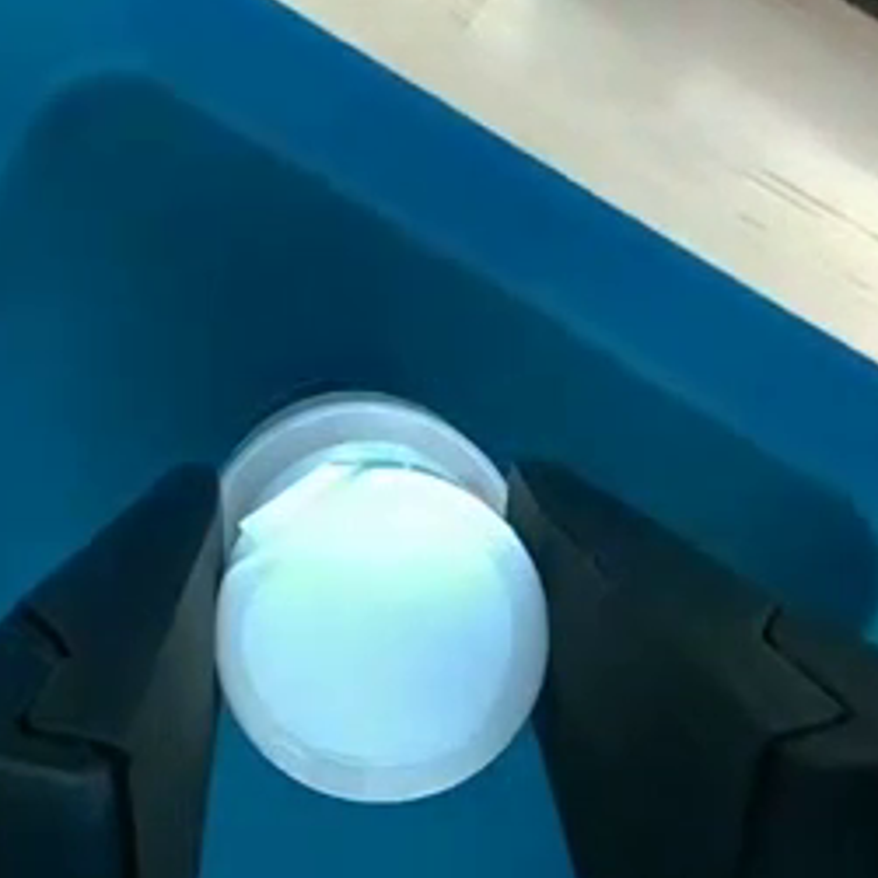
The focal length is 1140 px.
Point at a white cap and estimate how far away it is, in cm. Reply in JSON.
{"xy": [383, 634], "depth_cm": 9.0}
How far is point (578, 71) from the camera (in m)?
0.190
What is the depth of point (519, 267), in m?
0.185
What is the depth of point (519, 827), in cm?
19.4
